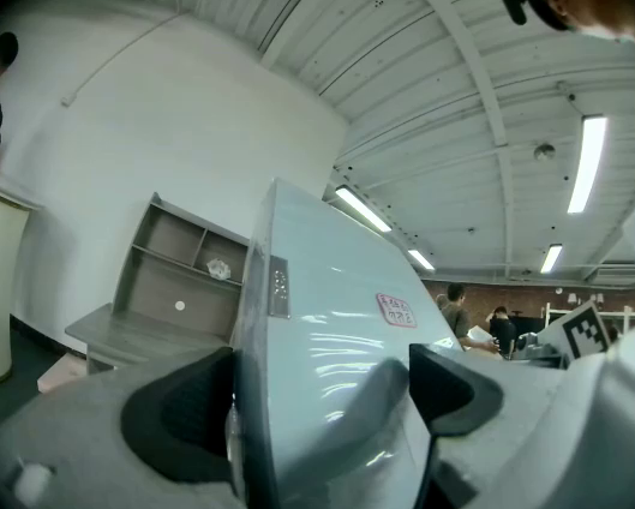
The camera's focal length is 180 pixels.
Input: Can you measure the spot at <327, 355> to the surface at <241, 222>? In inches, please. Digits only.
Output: 44.5
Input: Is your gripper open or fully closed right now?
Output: Open, around a glossy pale object
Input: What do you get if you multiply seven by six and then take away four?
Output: Seven times six is 42, and taking away four leaves 38.
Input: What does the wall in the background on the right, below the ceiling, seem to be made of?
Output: Brick
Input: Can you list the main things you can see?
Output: Glossy pale panel, grey shelf unit, ceiling lights, people, black-and-white marker
